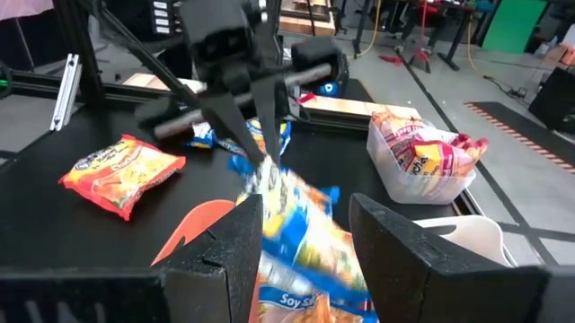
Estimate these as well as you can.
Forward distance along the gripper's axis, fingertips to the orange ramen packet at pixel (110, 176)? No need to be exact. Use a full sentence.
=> The approach depth from the fingertips to the orange ramen packet at pixel (110, 176) is about 270mm.
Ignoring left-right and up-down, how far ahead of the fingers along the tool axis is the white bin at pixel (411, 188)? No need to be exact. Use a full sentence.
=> The white bin at pixel (411, 188) lies ahead of the gripper tips, along the gripper axis, by 318mm.
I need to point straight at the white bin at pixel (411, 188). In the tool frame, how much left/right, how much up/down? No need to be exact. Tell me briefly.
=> Move the gripper 187mm to the right and 147mm down.
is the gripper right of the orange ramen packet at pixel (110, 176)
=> yes
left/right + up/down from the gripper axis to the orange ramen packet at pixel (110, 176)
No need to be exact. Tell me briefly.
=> You'd move 250mm to the left and 105mm down.
